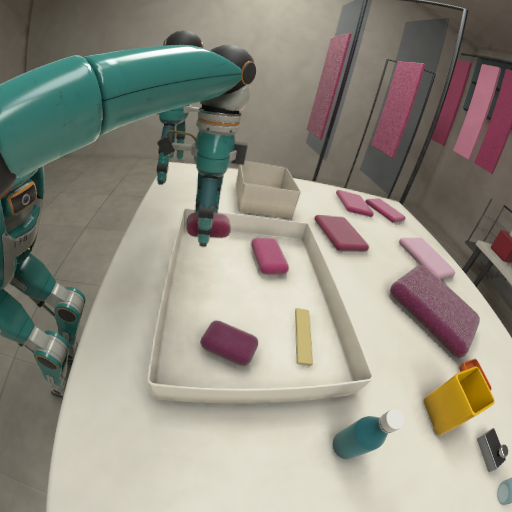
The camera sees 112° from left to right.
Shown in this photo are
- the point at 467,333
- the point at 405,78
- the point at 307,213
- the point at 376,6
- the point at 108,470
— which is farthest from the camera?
the point at 376,6

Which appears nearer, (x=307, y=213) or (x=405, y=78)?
(x=307, y=213)

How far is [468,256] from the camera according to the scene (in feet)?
9.575

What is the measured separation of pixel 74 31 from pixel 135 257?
11.979ft

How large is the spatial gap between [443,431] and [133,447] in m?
0.512

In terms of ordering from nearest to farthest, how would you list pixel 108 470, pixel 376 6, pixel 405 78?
pixel 108 470
pixel 405 78
pixel 376 6

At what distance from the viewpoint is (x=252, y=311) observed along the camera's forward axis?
49.9cm

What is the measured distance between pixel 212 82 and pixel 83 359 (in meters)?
0.435

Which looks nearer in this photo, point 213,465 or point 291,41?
point 213,465

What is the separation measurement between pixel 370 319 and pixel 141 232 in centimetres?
59.8

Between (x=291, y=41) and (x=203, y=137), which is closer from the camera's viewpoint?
(x=203, y=137)

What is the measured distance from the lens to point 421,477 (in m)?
0.261

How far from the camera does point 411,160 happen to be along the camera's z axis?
11.421 feet

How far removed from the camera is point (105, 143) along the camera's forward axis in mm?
2883

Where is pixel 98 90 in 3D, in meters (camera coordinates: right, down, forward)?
(-0.108, -0.113, 0.131)

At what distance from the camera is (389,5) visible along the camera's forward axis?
6.409ft

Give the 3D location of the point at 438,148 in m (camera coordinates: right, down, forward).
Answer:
(3.033, -1.787, 3.345)

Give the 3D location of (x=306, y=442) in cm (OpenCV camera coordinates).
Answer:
(7.5, 27.7, 31.5)

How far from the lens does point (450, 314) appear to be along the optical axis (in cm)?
53.3

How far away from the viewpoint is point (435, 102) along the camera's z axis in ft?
9.338

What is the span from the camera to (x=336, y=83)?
5.118ft

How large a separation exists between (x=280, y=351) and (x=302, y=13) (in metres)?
3.516

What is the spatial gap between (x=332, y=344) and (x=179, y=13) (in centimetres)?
348.8
